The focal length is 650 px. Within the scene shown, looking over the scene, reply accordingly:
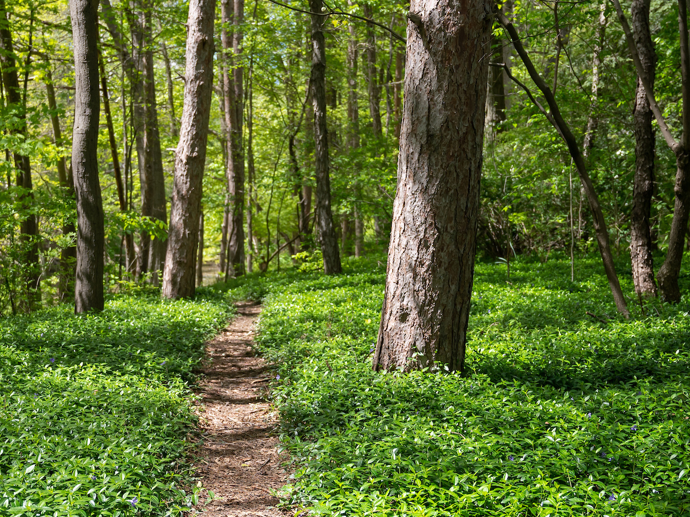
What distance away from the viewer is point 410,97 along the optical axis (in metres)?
6.42

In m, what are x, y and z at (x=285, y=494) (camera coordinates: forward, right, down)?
(4.45, -0.42, 1.62)

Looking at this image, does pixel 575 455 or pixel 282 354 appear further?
pixel 282 354

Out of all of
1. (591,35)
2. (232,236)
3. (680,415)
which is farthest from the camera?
(232,236)

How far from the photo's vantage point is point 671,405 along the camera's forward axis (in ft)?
17.8

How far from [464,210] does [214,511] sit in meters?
3.49

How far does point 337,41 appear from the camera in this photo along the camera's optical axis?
71.1 ft

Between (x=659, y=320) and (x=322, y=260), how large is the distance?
1088 cm

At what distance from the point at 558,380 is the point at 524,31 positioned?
13244mm

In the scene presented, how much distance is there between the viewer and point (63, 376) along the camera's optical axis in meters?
6.34

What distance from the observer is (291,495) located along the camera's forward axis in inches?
177

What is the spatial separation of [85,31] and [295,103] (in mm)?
15245

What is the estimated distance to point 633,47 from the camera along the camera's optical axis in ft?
28.3

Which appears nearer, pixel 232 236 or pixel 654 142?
pixel 654 142

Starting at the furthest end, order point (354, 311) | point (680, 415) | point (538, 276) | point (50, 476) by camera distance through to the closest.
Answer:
1. point (538, 276)
2. point (354, 311)
3. point (680, 415)
4. point (50, 476)

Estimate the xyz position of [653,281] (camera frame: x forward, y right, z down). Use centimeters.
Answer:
(1125, 491, 39)

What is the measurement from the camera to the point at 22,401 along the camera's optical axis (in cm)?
545

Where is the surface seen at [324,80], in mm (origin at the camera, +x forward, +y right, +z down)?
(16449, -583, -4446)

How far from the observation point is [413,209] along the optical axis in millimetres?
6302

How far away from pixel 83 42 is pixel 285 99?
672 inches

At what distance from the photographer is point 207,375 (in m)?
8.23

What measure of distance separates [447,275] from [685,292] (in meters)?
7.66

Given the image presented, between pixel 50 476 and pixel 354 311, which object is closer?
pixel 50 476
